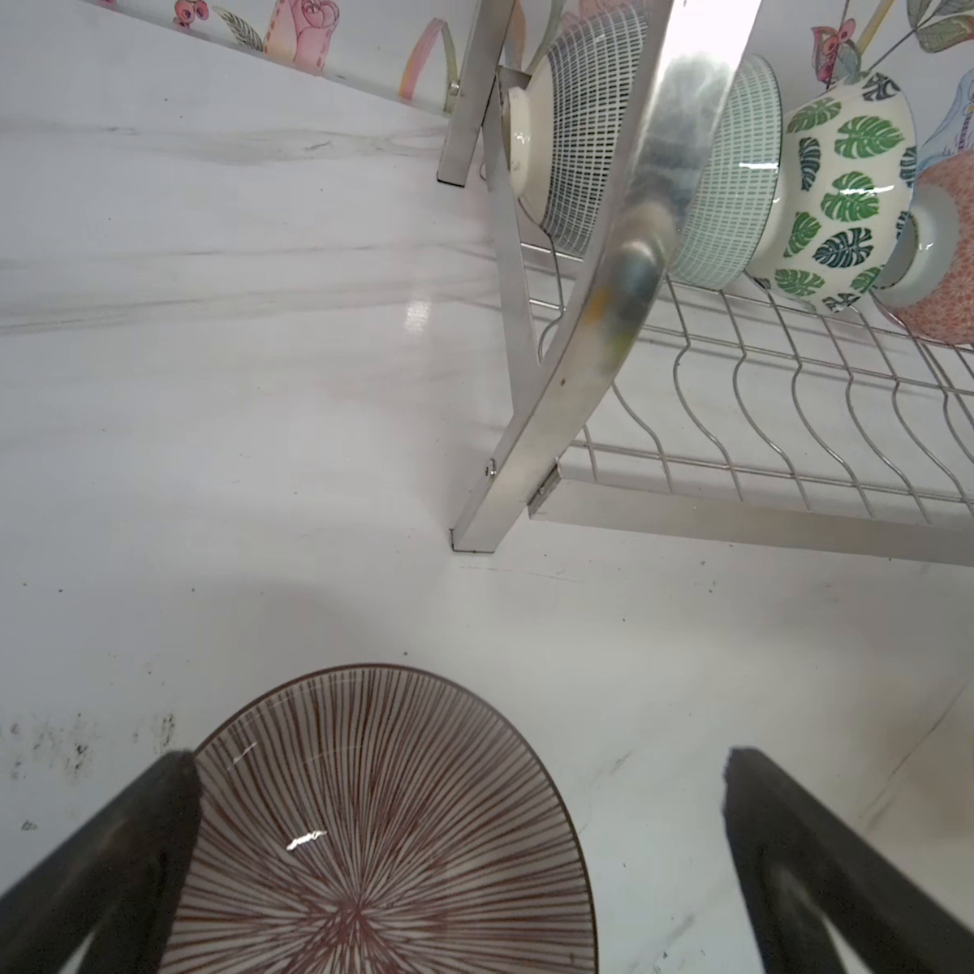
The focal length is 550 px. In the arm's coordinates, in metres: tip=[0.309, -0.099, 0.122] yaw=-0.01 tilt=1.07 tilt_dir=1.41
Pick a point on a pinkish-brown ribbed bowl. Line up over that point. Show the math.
Pinkish-brown ribbed bowl: at (383, 842)
Going straight down, the gripper lands at: (378, 821)
Gap right in the picture ≈ 0.002 m
Gap up in the picture ≈ -0.005 m
Picture right, in the arm's axes = (cos(yaw), sin(yaw)) = (cos(-0.01), sin(-0.01)) = (1.000, -0.010)
Picture up, in the arm's axes = (-sin(yaw), cos(yaw)) = (0.010, 1.000)
Move = gap right × picture right + gap up × picture up = 0.002 × (1.000, -0.010) + (-0.005) × (0.010, 1.000) = (0.002, -0.005) m
Goal = tip + move = (0.309, -0.099) + (0.002, -0.005) = (0.311, -0.104) m
Distance to move = √(0.002² + (-0.005)²) = 0.005 m
Lined up already (within 0.02 m)? 0.005 < 0.02, so yes
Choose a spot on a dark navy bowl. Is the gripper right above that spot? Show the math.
Dark navy bowl: at (586, 127)
Going straight down, the gripper lands at: (378, 821)
Gap right in the picture ≈ 0.064 m
Gap up in the picture ≈ 0.257 m
Picture right, in the arm's axes = (cos(yaw), sin(yaw)) = (cos(-0.01), sin(-0.01)) = (1.000, -0.010)
Picture up, in the arm's axes = (-sin(yaw), cos(yaw)) = (0.010, 1.000)
Move = gap right × picture right + gap up × picture up = 0.064 × (1.000, -0.010) + 0.257 × (0.010, 1.000) = (0.067, 0.256) m
Goal = tip + move = (0.309, -0.099) + (0.067, 0.256) = (0.376, 0.157) m
Distance to move = √(0.067² + 0.256²) = 0.265 m
Lined up (within 0.02 m)? 0.265 ≥ 0.02, so no
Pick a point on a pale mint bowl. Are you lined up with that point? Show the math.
Pale mint bowl: at (734, 185)
Going straight down, the gripper lands at: (378, 821)
Gap right in the picture ≈ 0.145 m
Gap up in the picture ≈ 0.251 m
Picture right, in the arm's axes = (cos(yaw), sin(yaw)) = (cos(-0.01), sin(-0.01)) = (1.000, -0.010)
Picture up, in the arm's axes = (-sin(yaw), cos(yaw)) = (0.010, 1.000)
Move = gap right × picture right + gap up × picture up = 0.145 × (1.000, -0.010) + 0.251 × (0.010, 1.000) = (0.148, 0.250) m
Goal = tip + move = (0.309, -0.099) + (0.148, 0.250) = (0.457, 0.151) m
Distance to move = √(0.148² + 0.250²) = 0.291 m
Lined up (within 0.02 m)? 0.291 ≥ 0.02, so no
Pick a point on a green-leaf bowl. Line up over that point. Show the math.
Green-leaf bowl: at (847, 185)
Going straight down, the gripper lands at: (378, 821)
Gap right in the picture ≈ 0.210 m
Gap up in the picture ≈ 0.262 m
Picture right, in the arm's axes = (cos(yaw), sin(yaw)) = (cos(-0.01), sin(-0.01)) = (1.000, -0.010)
Picture up, in the arm's axes = (-sin(yaw), cos(yaw)) = (0.010, 1.000)
Move = gap right × picture right + gap up × picture up = 0.210 × (1.000, -0.010) + 0.262 × (0.010, 1.000) = (0.213, 0.260) m
Goal = tip + move = (0.309, -0.099) + (0.213, 0.260) = (0.522, 0.161) m
Distance to move = √(0.213² + 0.260²) = 0.336 m
Lined up already (within 0.02 m)? 0.336 ≥ 0.02, so no
